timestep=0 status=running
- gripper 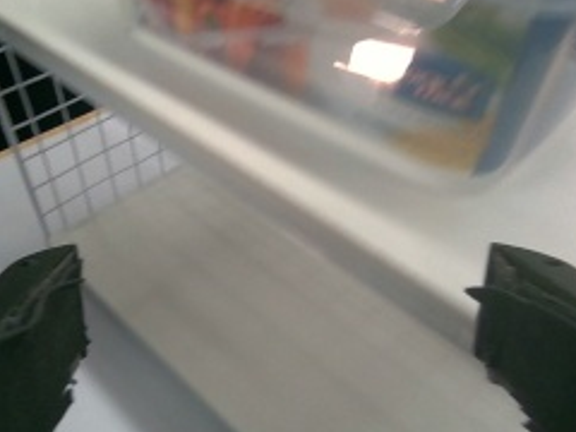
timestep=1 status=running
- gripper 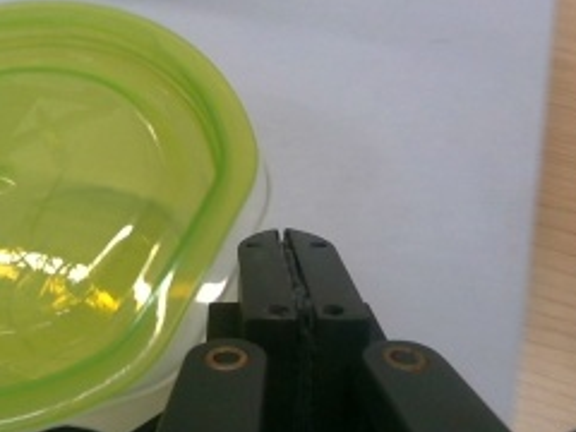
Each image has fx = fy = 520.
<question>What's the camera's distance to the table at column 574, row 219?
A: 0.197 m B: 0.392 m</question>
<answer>A</answer>
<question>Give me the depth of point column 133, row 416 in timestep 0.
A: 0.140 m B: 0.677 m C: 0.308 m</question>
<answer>C</answer>
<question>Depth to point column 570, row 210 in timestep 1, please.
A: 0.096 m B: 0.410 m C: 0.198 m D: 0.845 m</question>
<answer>C</answer>
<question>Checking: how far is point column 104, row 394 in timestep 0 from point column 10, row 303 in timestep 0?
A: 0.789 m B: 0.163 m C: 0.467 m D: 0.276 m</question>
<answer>D</answer>
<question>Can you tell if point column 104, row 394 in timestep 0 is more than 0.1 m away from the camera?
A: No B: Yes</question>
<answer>B</answer>
